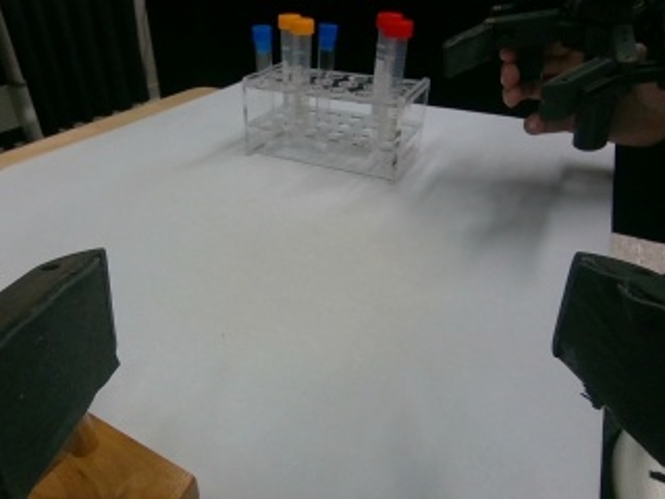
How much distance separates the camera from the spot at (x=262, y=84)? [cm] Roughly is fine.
About 41 centimeters.
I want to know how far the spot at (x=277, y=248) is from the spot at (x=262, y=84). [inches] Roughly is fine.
Roughly 7 inches in a straight line.
